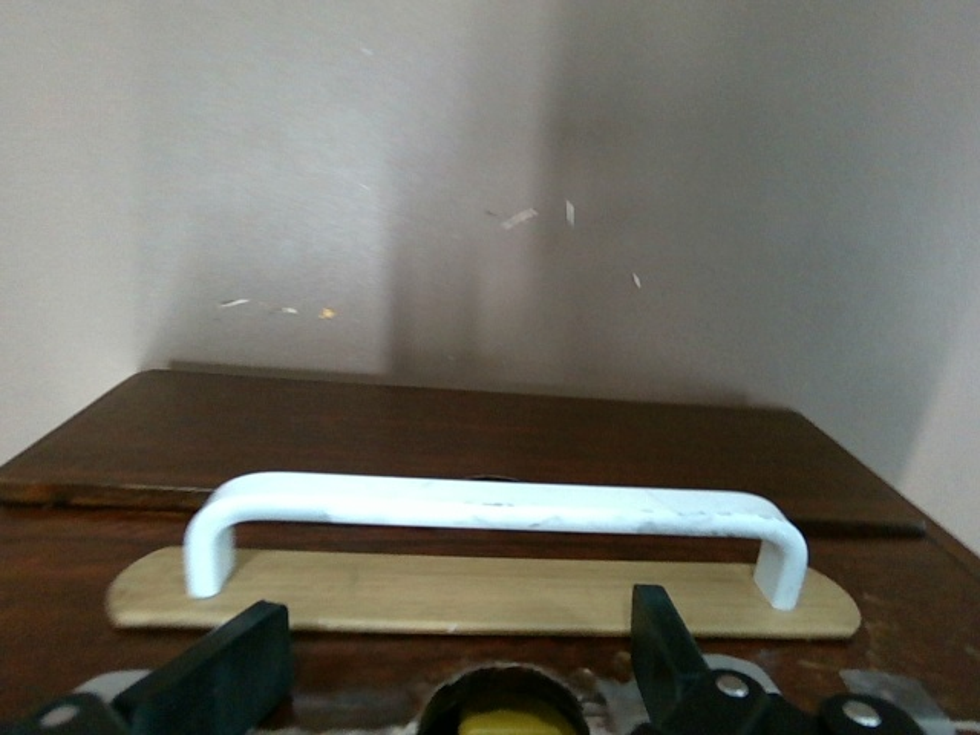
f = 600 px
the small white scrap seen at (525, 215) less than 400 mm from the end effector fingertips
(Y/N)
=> Y.
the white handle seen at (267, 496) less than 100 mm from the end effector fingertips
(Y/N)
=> Y.
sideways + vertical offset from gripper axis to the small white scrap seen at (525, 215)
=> Right 25 mm, up 126 mm.
